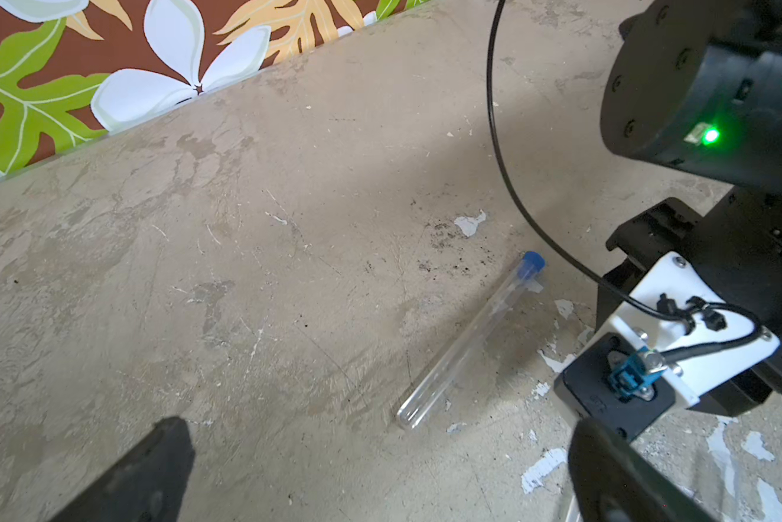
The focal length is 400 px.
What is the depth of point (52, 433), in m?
0.264
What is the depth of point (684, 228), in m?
0.218
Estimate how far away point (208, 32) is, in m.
0.477
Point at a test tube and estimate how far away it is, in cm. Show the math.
Location: (440, 375)
Opposite edges: (400, 425), (537, 253)
Size in pixels = sqrt((537 - 400)**2 + (425 - 253)**2) = 220 px
Actual size ~ 15.7 cm
Distance from the camera = focal length * actual size / size in pixels = 400 * 15.7 / 220 = 28.5 cm
